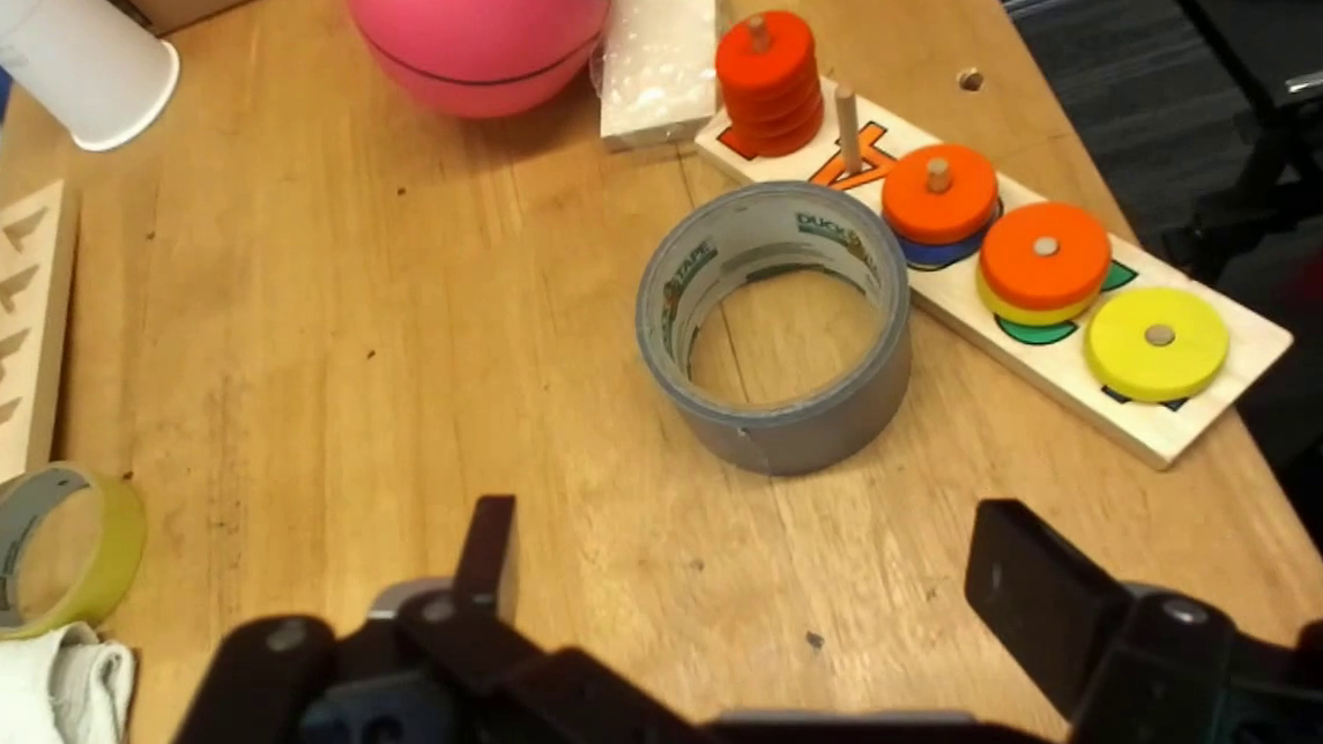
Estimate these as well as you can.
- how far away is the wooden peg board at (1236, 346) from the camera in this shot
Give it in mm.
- around 255 mm
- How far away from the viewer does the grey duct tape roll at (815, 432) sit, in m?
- around 0.268 m
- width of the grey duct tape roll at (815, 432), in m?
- around 0.088 m
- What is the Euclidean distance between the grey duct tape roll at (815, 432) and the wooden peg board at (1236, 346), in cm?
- around 12.6 cm
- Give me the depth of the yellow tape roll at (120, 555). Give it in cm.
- around 39.0 cm
